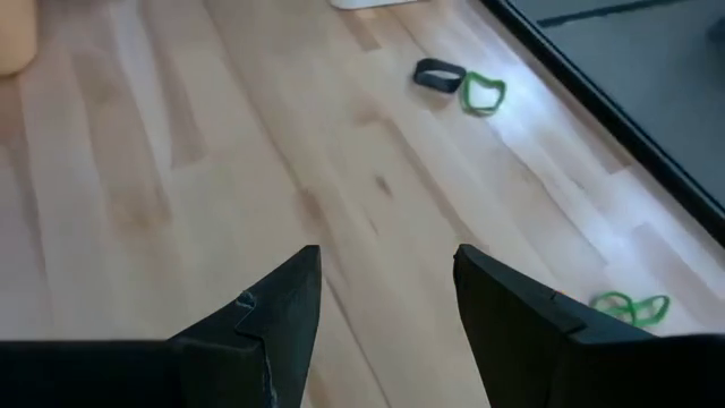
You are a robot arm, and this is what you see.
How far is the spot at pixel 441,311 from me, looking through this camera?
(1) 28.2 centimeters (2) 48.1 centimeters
(1) 28.2 centimeters
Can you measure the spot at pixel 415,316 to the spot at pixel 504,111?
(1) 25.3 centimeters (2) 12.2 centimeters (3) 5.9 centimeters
(1) 25.3 centimeters
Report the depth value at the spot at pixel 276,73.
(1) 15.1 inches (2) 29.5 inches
(1) 15.1 inches
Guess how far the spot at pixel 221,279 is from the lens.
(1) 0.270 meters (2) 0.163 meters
(1) 0.270 meters
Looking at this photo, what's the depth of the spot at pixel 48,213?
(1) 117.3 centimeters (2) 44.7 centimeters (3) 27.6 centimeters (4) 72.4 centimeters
(3) 27.6 centimeters
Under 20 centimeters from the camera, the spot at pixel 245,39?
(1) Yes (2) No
(2) No
